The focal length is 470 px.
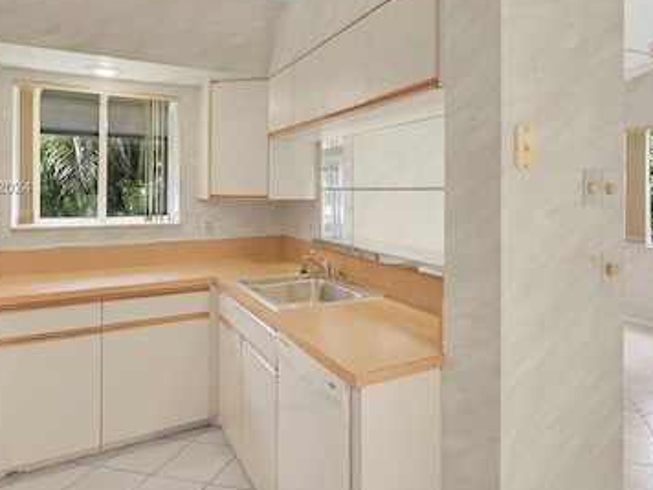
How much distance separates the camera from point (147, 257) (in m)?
3.40

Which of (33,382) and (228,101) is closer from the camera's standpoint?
(33,382)

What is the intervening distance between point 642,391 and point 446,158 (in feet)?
9.59

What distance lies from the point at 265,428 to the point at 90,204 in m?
2.09

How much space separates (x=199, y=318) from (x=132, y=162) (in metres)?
1.32

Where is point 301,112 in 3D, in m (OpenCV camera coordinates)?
(-0.12, -0.74, 2.56)

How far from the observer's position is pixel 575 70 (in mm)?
1377

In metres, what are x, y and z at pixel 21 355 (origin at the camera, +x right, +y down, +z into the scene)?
(-1.43, 0.50, 2.53)

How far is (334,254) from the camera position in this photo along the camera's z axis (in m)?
2.86

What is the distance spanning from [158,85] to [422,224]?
227 cm

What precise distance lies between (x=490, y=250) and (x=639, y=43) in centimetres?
399

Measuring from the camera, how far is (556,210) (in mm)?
1397

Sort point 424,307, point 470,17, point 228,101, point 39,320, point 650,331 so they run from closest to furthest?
point 470,17 → point 424,307 → point 39,320 → point 228,101 → point 650,331

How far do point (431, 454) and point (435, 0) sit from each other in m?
1.50

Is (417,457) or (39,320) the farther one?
(39,320)

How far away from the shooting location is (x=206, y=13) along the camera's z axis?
9.45 feet

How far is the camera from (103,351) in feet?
8.77

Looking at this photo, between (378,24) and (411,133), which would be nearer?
(378,24)

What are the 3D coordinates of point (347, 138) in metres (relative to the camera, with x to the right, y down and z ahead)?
(0.14, -0.64, 2.72)

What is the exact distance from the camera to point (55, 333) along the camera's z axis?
2.59m

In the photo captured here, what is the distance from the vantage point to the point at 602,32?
1414 millimetres

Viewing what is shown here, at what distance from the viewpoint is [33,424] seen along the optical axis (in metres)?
2.60

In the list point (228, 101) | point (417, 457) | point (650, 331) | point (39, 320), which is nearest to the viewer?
point (417, 457)
